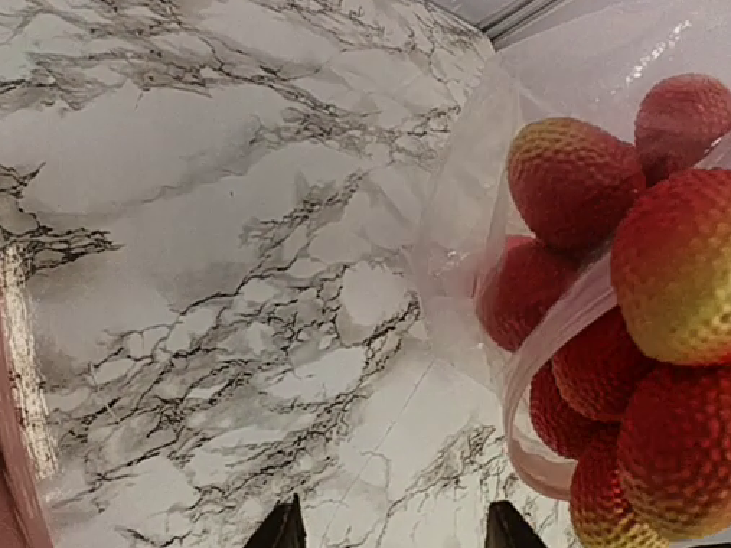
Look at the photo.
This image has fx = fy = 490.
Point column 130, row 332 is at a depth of 8 in.
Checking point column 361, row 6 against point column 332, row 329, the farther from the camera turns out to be point column 361, row 6.
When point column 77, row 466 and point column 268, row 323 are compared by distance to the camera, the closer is point column 77, row 466.
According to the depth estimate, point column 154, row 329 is 9 in from the camera.
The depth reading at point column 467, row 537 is 12 in.
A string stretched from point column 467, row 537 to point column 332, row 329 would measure 7 in.
